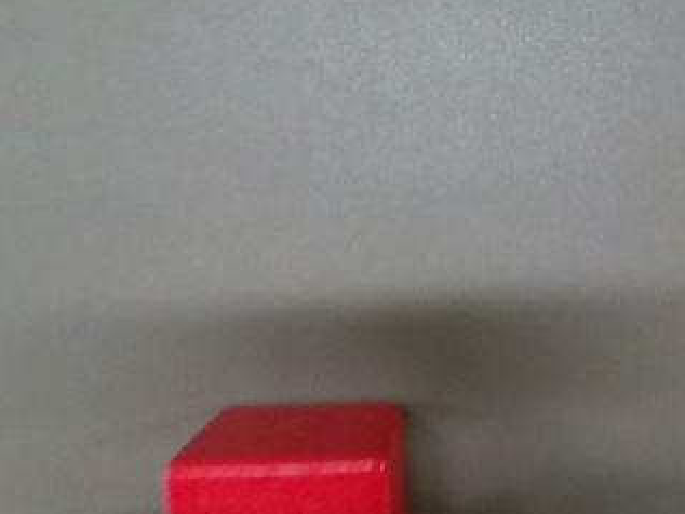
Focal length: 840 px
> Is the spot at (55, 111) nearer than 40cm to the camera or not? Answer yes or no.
Yes.
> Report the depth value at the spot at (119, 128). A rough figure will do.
~23cm.
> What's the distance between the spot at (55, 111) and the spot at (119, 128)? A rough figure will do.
~2cm.
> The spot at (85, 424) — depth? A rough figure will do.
~23cm.
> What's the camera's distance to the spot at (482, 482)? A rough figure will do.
~22cm.
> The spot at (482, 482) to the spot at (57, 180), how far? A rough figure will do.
~14cm.
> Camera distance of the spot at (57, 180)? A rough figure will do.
~23cm.
